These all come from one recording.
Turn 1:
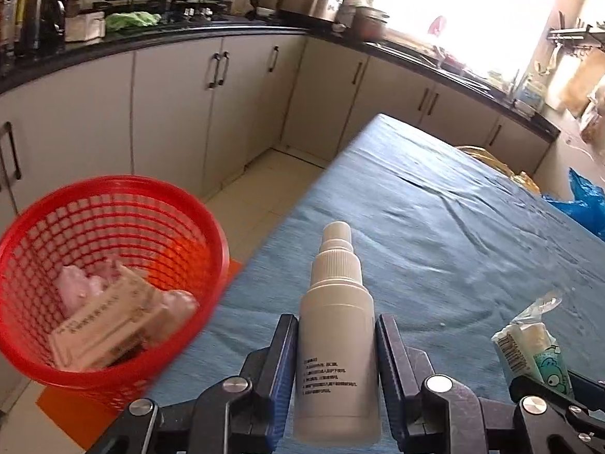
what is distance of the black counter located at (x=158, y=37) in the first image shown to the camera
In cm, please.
approx. 59.7 centimeters
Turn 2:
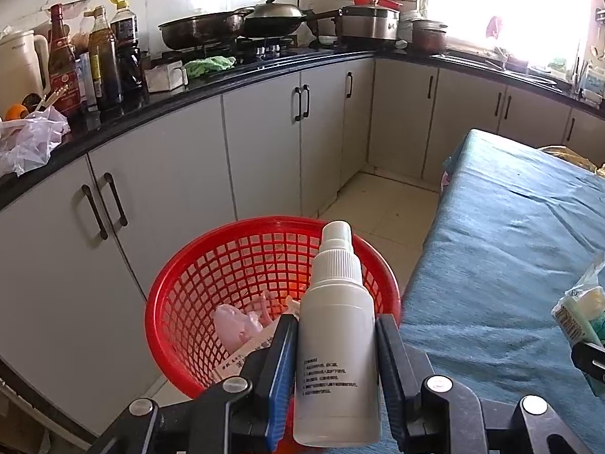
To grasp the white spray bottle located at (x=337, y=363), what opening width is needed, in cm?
approx. 2.6 centimeters
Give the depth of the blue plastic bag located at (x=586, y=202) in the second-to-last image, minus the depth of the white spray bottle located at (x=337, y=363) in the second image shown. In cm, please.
75.7 centimeters
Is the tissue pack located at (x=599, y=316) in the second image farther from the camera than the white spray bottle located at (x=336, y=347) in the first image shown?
yes
